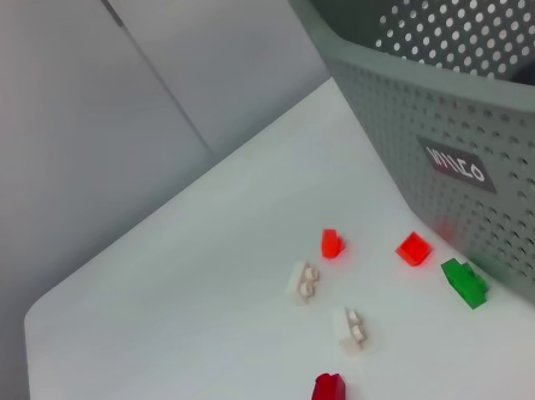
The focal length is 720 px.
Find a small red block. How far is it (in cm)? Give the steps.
Location: (332, 244)
Edge pixels: (333, 228), (333, 258)
Span in pixels = 258 - 228 = 30 px
Real span ≈ 2.2 cm
Depth = focal length * real span / span in pixels = 720 * 2.2 / 30 = 52.8 cm
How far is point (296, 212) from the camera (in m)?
0.613
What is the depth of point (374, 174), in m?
0.584
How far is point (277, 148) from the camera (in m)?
0.731
